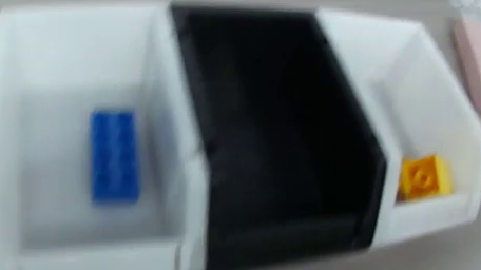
Q1. which is tinier in reality, the blue lego at (115, 171) or the black container at (296, 165)?
A1. blue lego

Q2. To reach the black container at (296, 165), which way would the blue lego at (115, 171) need to slide across the image, right or left?
A2. right

